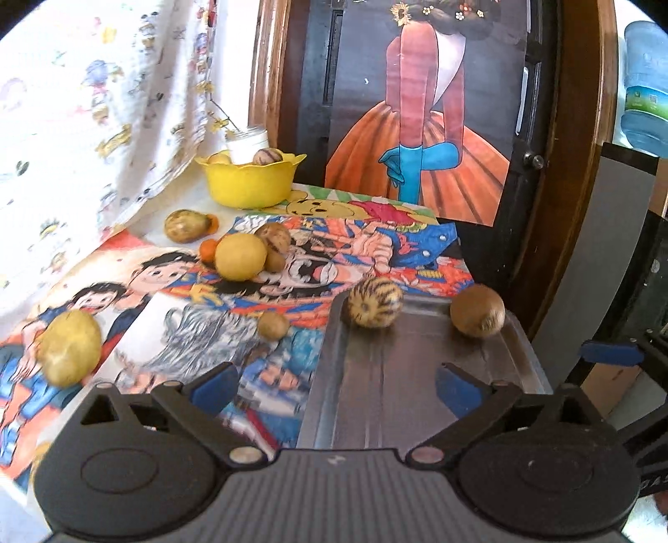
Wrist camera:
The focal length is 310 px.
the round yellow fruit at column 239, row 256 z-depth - 327 mm
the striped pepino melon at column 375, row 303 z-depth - 273 mm
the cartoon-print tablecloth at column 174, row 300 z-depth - 287 mm
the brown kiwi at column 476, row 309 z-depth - 270 mm
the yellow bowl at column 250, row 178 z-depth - 505 mm
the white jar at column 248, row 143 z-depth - 499 mm
